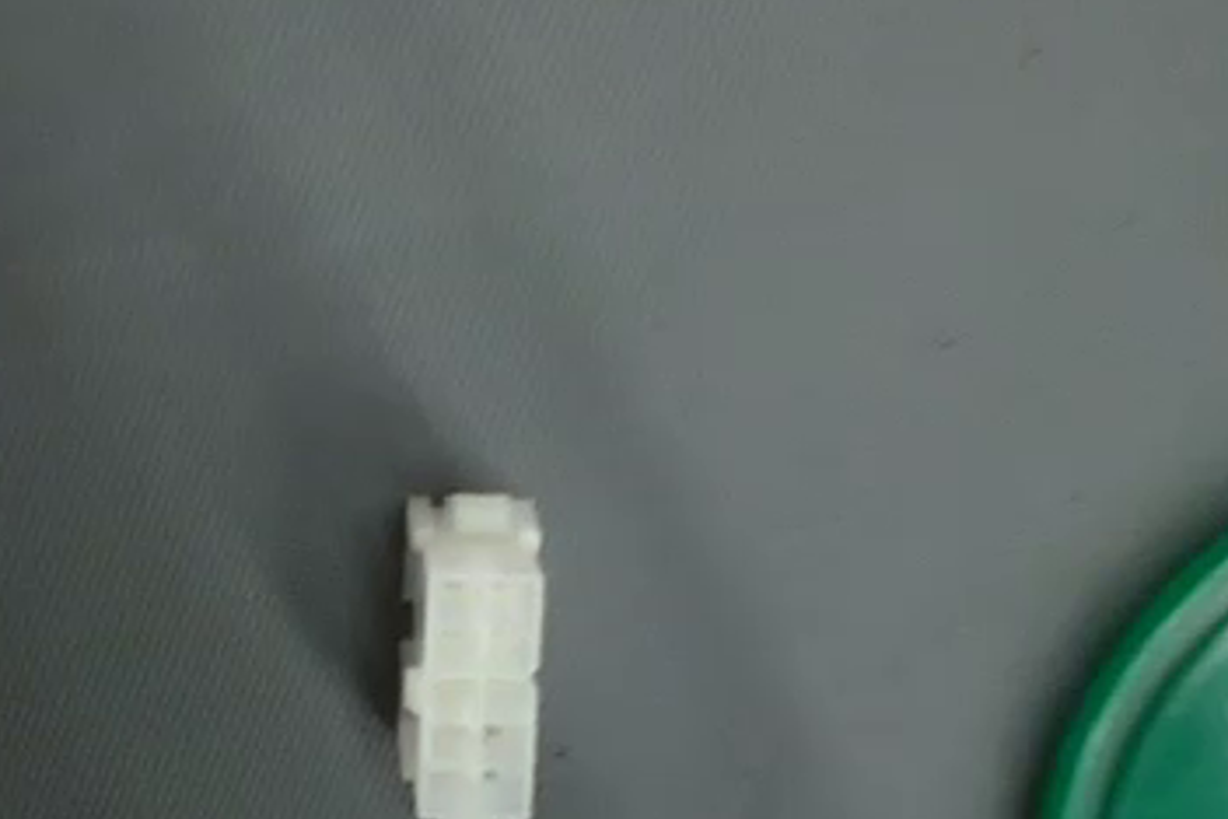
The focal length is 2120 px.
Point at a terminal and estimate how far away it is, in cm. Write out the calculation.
Position in the image: (481, 670)
Endpoints: (400, 666), (540, 666)
Span in pixels = 540 - 400 = 140 px
True span ≈ 1.2 cm
Depth = focal length × true span / span in pixels = 2120 × 1.2 / 140 = 18.2 cm
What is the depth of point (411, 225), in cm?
18.7
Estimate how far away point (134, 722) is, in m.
0.199
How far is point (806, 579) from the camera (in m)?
0.194
